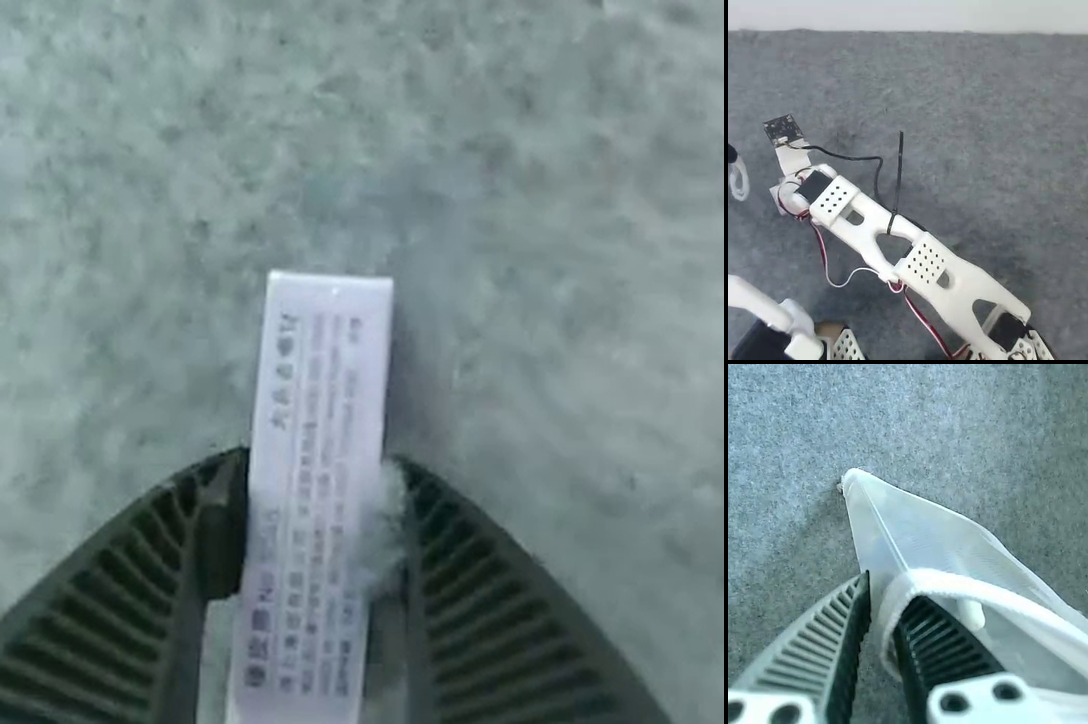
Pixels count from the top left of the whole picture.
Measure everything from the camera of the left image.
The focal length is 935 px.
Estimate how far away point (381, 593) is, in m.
0.123
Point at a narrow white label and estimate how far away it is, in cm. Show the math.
Pixel: (311, 529)
Edge pixels: (249, 524), (374, 536)
Size in pixels = √((374 − 249)² + (536 − 524)²) = 126 px
Actual size ≈ 1.7 cm
Depth = focal length × actual size / size in pixels = 935 × 1.7 / 126 = 12.6 cm
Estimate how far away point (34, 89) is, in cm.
15.9
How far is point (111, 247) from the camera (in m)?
0.153
